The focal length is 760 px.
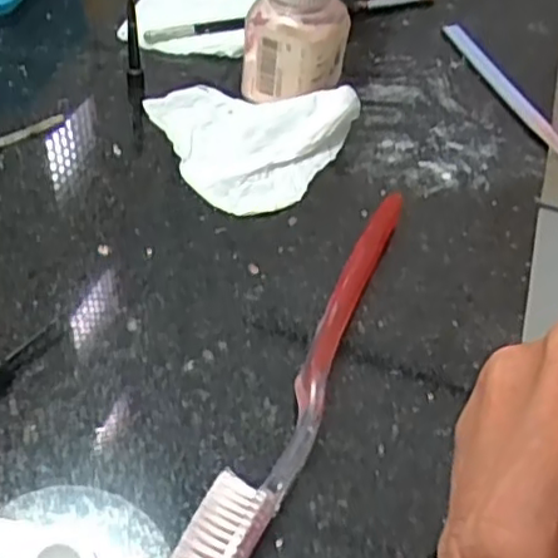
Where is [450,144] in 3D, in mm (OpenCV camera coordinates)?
(83, -65, 376)

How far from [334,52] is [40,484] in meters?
0.246

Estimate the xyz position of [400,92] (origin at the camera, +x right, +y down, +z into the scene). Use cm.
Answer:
(6.4, -9.9, 40.7)

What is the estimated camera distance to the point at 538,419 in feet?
0.517

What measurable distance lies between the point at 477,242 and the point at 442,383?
3.23 inches

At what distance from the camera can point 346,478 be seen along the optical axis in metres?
0.244

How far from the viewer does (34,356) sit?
0.862 ft

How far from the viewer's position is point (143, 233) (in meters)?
0.314

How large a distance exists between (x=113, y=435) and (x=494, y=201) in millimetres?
203

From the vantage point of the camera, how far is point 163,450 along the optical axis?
0.800 feet

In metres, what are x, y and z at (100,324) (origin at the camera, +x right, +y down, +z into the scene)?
(-0.066, 0.017, 0.278)

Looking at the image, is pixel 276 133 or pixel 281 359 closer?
pixel 281 359

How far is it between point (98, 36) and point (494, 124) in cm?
22.1

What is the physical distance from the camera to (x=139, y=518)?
226 mm

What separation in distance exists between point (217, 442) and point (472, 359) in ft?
0.328

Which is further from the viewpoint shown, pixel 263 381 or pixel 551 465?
pixel 263 381

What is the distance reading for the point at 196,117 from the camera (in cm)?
36.6

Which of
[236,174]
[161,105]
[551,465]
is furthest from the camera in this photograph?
[161,105]

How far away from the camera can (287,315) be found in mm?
291

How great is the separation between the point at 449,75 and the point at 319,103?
0.101 m

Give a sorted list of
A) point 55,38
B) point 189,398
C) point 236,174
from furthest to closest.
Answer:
point 55,38 → point 236,174 → point 189,398

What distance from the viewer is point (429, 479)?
24.5 centimetres
